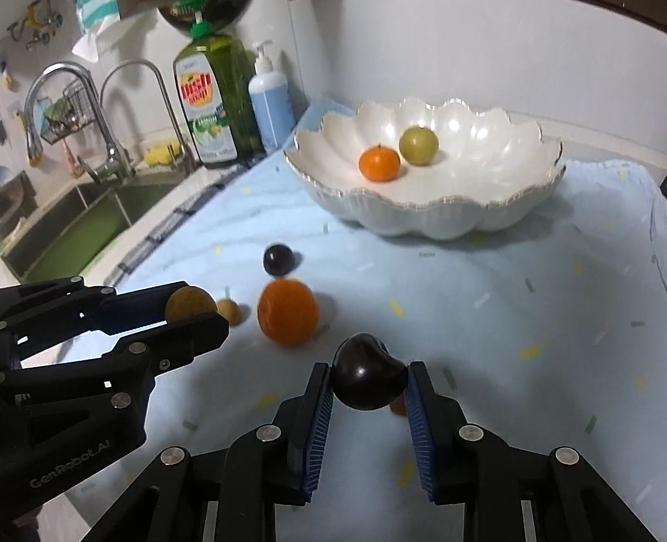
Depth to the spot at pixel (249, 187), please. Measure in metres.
0.407 metres
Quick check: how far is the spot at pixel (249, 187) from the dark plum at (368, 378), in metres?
0.355 metres
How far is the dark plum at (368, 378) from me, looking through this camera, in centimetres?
10.7 centimetres
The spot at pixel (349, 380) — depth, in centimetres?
10.9 centimetres
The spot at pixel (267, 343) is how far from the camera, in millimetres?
227 millimetres
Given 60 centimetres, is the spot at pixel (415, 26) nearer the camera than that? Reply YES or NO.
YES
